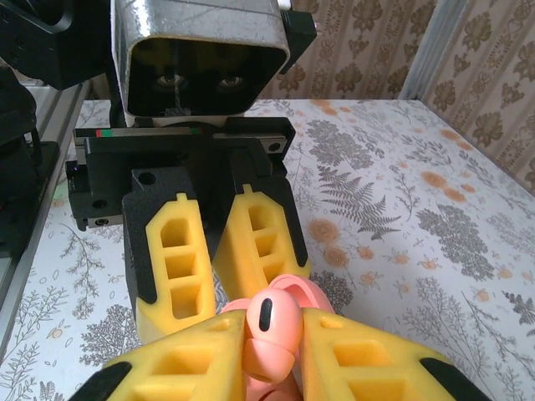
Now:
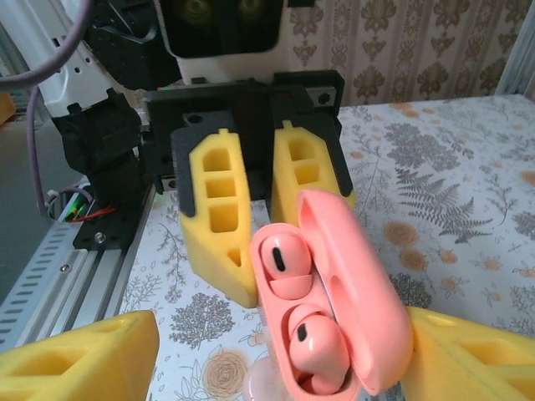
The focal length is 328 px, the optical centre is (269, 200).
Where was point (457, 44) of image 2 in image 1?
[370, 48]
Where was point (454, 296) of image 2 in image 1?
[371, 291]
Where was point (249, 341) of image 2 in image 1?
hidden
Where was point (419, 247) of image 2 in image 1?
[340, 244]
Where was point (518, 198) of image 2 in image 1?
[420, 196]
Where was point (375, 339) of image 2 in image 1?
moved
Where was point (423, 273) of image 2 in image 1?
[345, 270]
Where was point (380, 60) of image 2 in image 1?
[302, 55]
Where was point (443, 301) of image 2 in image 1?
[362, 295]
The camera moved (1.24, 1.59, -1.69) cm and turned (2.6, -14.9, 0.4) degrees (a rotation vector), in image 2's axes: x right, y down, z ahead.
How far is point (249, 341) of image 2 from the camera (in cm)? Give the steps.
In image 1: hidden, so can't triangulate
Depth ≈ 30.3 cm
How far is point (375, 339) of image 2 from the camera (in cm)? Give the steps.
In image 1: it moved, so can't triangulate
Depth ≈ 7.2 cm
